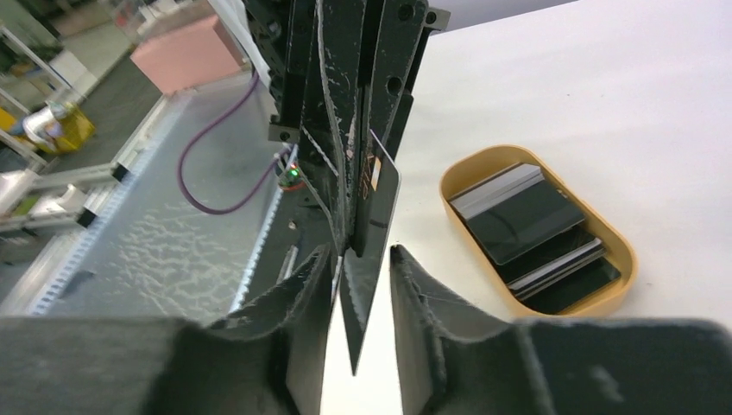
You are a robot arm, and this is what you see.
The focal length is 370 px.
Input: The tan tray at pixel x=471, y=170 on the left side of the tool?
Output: no
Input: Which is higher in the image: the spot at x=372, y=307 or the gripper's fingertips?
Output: In the image, the gripper's fingertips appear higher than the spot at x=372, y=307.
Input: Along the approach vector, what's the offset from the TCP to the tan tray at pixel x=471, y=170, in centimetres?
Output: About 20.2 cm, forward only.
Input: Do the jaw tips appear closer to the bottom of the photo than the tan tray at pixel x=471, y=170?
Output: Yes.
